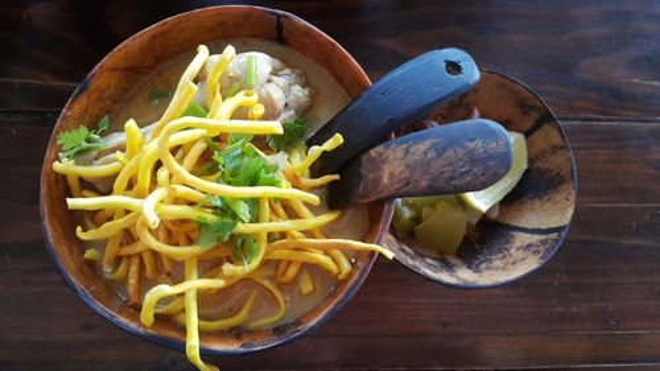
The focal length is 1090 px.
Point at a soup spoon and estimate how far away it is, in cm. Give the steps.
Pixel: (413, 151)
Edges: (316, 169), (498, 124)
Apparent size = sqrt((498 - 316)^2 + (169 - 124)^2) = 187 px
Physical size ≈ 9.1 cm
Distance from the camera = focal length * physical size / apparent size = 1090 * 9.1 / 187 = 53.0 cm
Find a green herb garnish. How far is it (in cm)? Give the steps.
Pixel: (238, 174)
Edges: (222, 240), (251, 136)
Apparent size = sqrt((251 - 222)^2 + (240 - 136)^2) = 108 px
Physical size ≈ 5.3 cm
Distance from the camera = focal length * physical size / apparent size = 1090 * 5.3 / 108 = 53.5 cm
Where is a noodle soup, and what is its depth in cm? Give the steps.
Pixel: (217, 193)
Edges: (211, 367), (219, 42)
Apparent size = sqrt((219 - 211)^2 + (367 - 42)^2) = 325 px
Physical size ≈ 16.5 cm
Distance from the camera = focal length * physical size / apparent size = 1090 * 16.5 / 325 = 55.3 cm
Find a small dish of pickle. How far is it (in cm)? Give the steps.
Pixel: (499, 209)
Edges: (444, 283), (547, 106)
Apparent size = sqrt((547 - 444)^2 + (283 - 106)^2) = 205 px
Physical size ≈ 12.1 cm
Distance from the camera = focal length * physical size / apparent size = 1090 * 12.1 / 205 = 64.3 cm
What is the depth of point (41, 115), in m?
0.653
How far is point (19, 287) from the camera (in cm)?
64.2
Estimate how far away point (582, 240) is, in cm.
68.5
